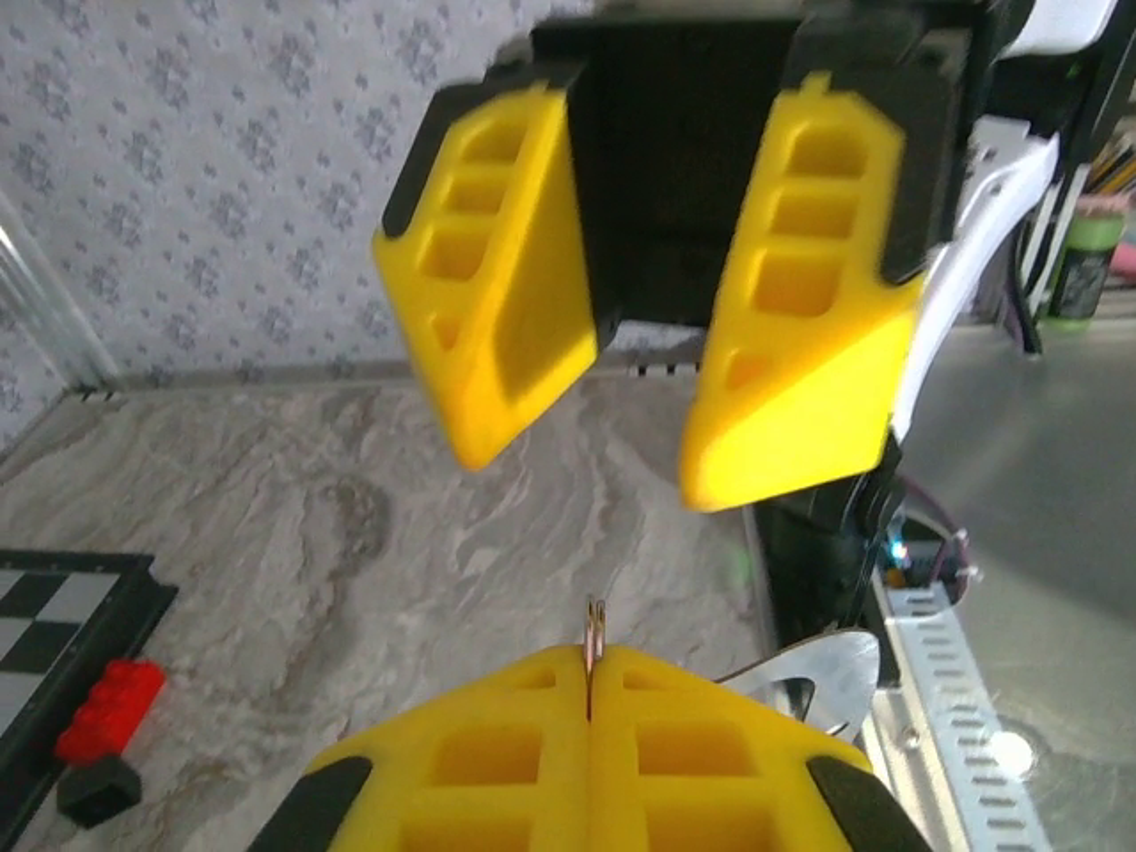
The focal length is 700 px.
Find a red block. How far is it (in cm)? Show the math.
Pixel: (116, 705)
Opposite edges: (87, 698), (134, 730)
Size in the image = sqrt((134 - 87)**2 + (730 - 698)**2) = 57 px
Actual size ~ 3.7 cm
Depth = focal length * actual size / size in the image = 700 * 3.7 / 57 = 45.4 cm
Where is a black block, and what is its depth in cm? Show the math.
Pixel: (96, 790)
Opposite edges: (85, 767), (110, 816)
Size in the image = sqrt((110 - 85)**2 + (816 - 767)**2) = 55 px
Actual size ~ 3.3 cm
Depth = focal length * actual size / size in the image = 700 * 3.3 / 55 = 42.0 cm
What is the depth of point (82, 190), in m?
0.689
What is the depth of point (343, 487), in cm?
61.5
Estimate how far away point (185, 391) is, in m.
0.755
